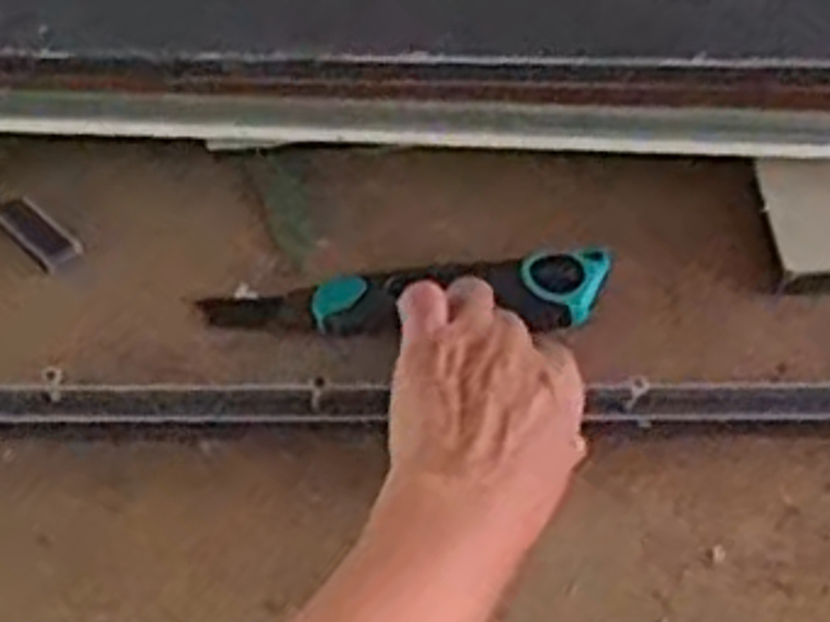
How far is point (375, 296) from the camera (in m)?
0.63
